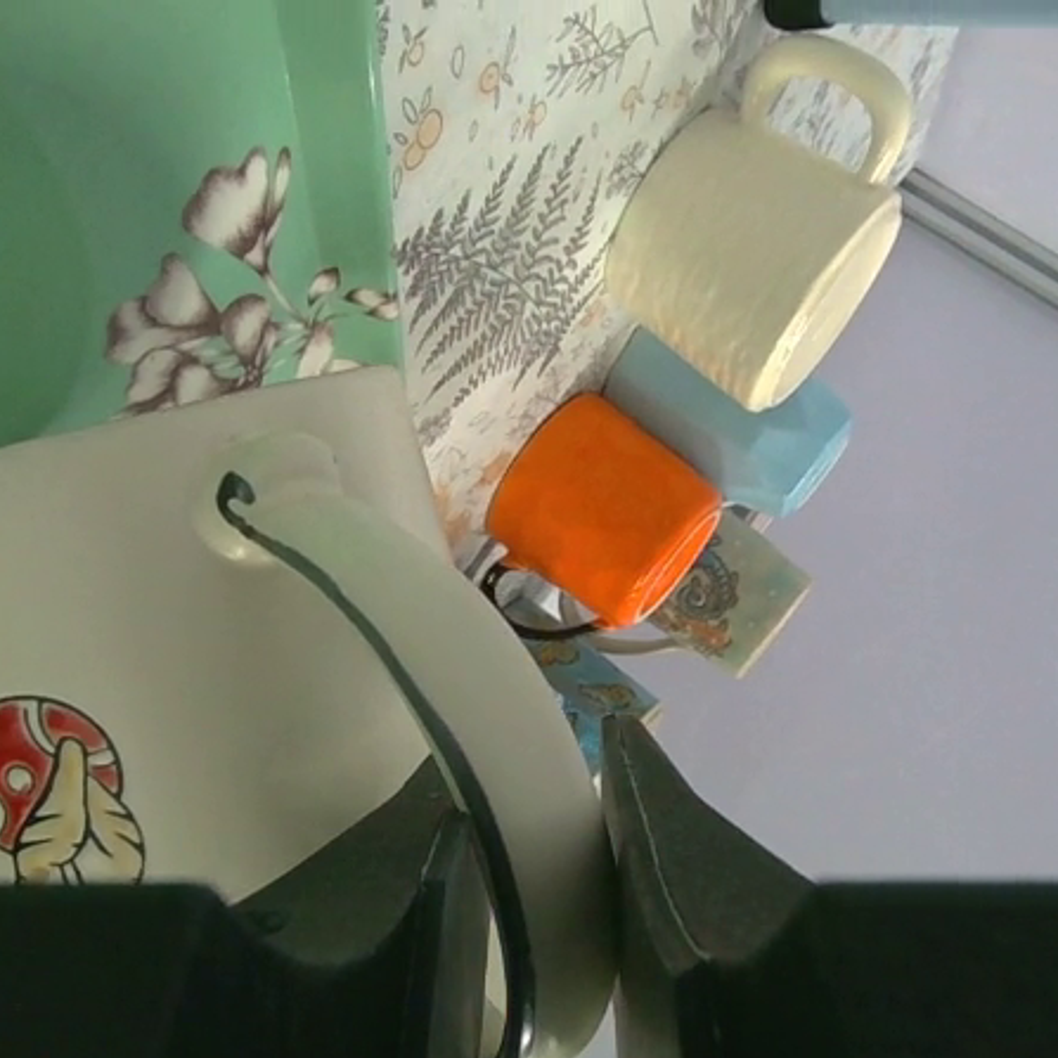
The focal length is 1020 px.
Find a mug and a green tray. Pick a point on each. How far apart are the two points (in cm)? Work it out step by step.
Mug: pixel (751, 242), depth ~ 37.9 cm
Green tray: pixel (34, 124), depth ~ 16.6 cm
Difference across the image ~ 16.5 cm
Depth difference = 37.9 - 16.6 = 21.3 cm
Straight-line distance = sqrt(difference across the image**2 + depth difference**2) = sqrt(16.5**2 + 21.3**2) = 26.9 cm
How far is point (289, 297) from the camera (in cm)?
25.2
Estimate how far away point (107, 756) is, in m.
0.142
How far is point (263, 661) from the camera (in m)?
0.143
